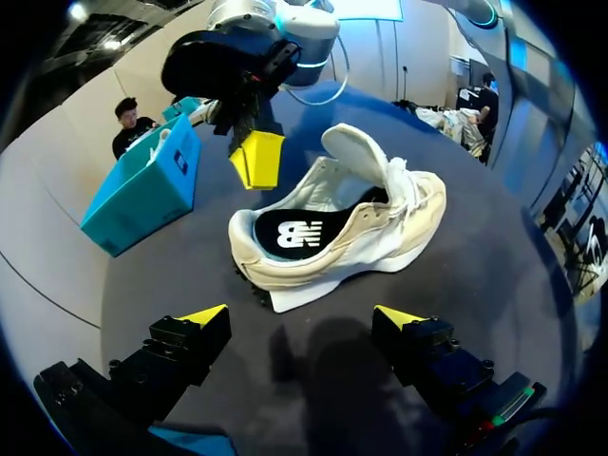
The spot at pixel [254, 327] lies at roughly 0.223 metres from the camera.
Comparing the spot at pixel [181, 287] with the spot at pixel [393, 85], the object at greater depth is the spot at pixel [393, 85].
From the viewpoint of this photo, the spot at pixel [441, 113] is 1.624 metres away.
